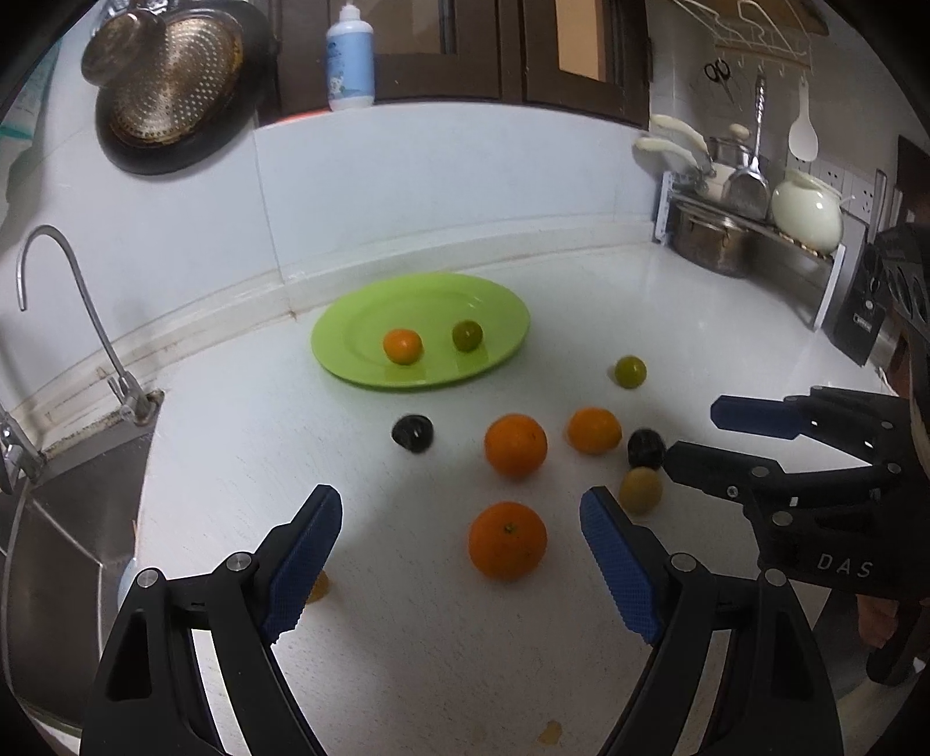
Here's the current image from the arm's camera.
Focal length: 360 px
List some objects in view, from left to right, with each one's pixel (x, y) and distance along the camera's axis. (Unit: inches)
- yellow-brown round fruit: [321, 587], 6.3 in
- green plate: [346, 340], 13.4 in
- black round fruit: [414, 433], 9.1 in
- green round fruit: [467, 335], 12.3 in
- yellow-brown round fruit: [592, 431], 8.7 in
- green round fruit: [630, 371], 10.9 in
- yellow-brown round fruit: [640, 491], 7.3 in
- black round fruit: [646, 448], 8.2 in
- stainless steel pot: [714, 242], 19.6 in

